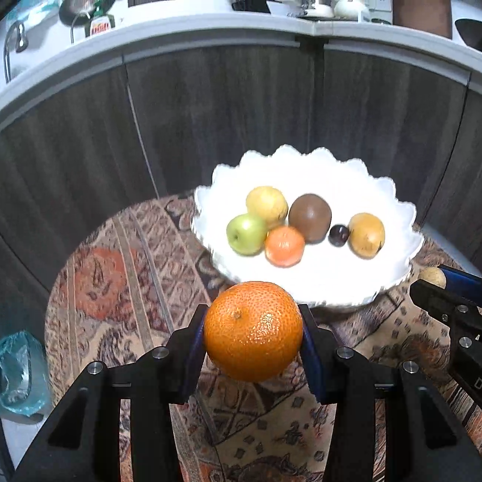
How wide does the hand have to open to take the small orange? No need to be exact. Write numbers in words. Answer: Four centimetres.
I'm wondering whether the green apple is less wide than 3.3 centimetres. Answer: No.
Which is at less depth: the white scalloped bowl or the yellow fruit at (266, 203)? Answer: The yellow fruit.
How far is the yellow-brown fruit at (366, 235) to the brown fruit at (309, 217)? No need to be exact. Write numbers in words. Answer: Seven centimetres.
